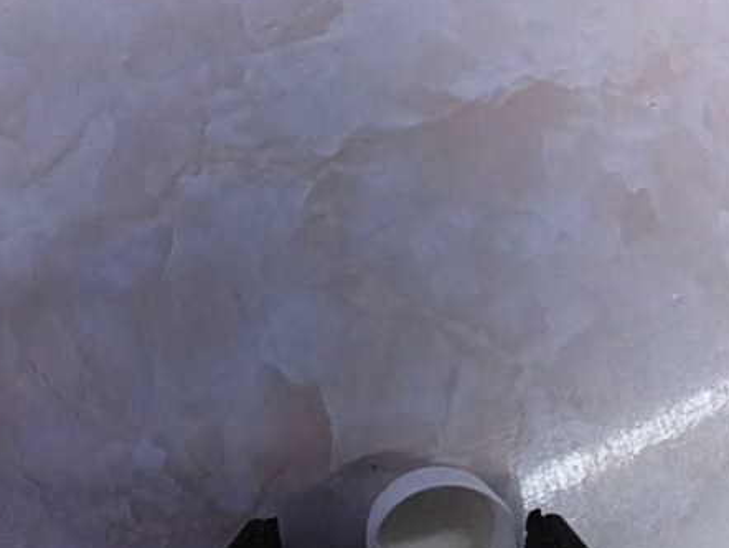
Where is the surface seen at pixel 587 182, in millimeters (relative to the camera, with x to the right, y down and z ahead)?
(43, -18, 106)

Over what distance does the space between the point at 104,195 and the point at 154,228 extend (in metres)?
0.01

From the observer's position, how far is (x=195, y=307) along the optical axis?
10.2cm

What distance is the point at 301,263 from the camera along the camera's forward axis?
103mm

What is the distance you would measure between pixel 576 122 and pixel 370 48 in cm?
4.3

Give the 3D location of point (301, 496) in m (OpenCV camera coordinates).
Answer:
(-0.012, 0.040, 0.101)

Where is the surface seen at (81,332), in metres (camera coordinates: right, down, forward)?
(-0.053, 0.011, 0.101)

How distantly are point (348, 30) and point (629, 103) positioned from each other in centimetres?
5.9

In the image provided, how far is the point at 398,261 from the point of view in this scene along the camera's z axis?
10.4 cm

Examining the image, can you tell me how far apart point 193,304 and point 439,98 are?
0.06m

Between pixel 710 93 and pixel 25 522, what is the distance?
17.2 centimetres

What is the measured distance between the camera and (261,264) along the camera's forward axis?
0.10 m

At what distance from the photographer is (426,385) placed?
103 millimetres

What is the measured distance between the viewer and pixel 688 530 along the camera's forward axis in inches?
4.03

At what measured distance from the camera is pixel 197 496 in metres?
0.10

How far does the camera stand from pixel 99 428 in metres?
0.10

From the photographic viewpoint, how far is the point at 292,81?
0.11 m
